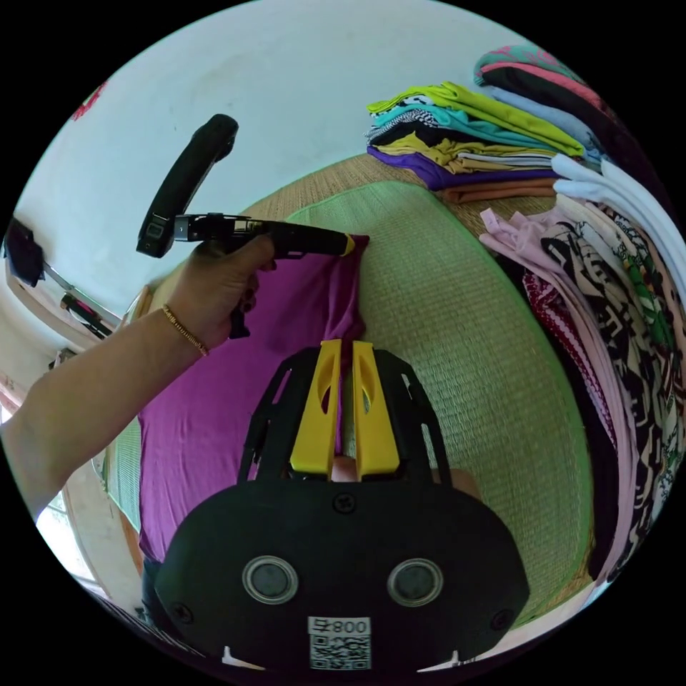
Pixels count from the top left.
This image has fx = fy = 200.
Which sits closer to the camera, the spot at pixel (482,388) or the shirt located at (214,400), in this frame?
The spot at pixel (482,388).

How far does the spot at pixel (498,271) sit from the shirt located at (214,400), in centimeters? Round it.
~52 cm.

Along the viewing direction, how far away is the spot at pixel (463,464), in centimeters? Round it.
~17 cm.

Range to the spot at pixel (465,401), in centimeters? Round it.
~19 cm.

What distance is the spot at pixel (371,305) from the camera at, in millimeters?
~280 mm.

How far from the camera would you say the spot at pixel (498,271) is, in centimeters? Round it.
~23 cm.

